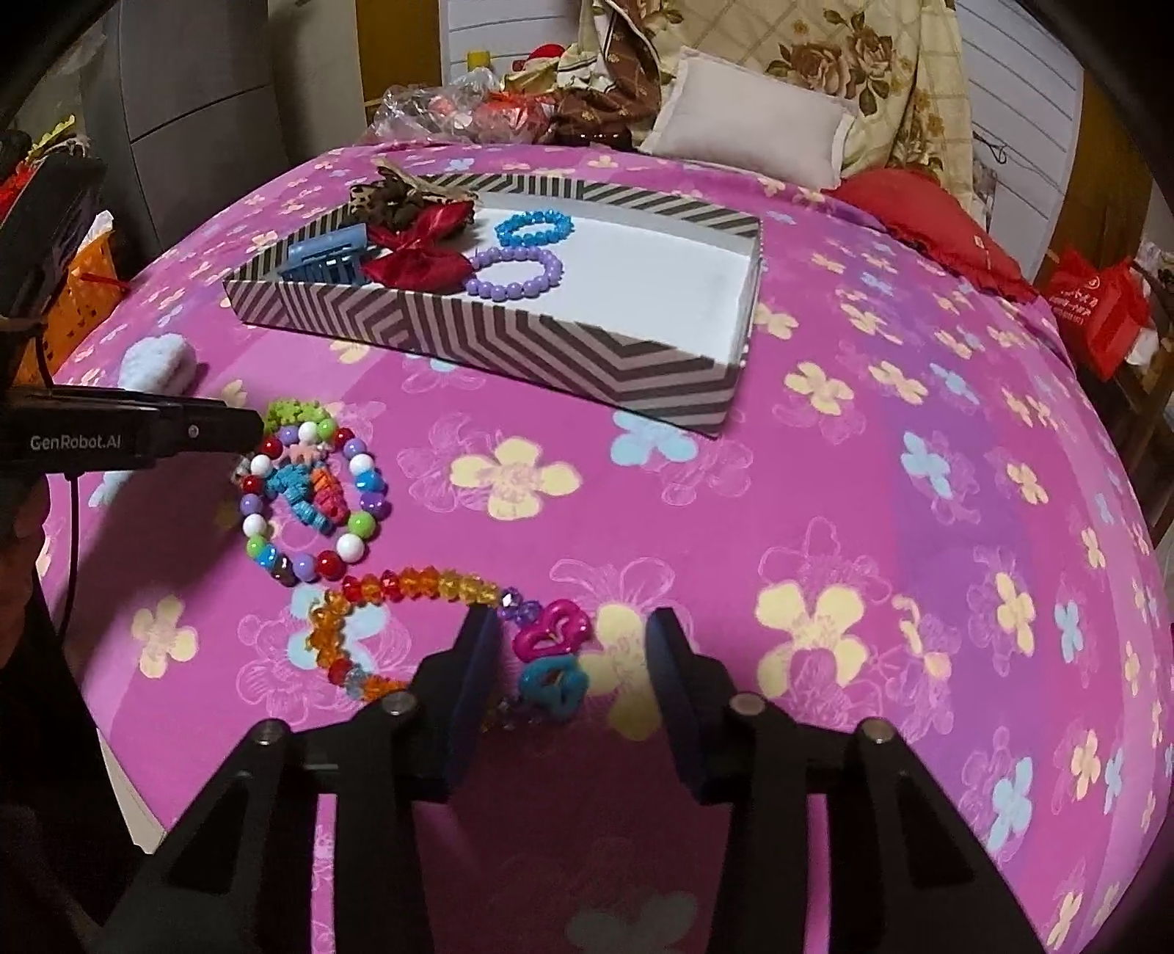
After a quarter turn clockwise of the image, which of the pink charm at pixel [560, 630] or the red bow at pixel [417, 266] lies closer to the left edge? the pink charm
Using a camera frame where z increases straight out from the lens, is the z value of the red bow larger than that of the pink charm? yes
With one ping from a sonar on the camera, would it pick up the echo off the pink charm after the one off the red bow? no
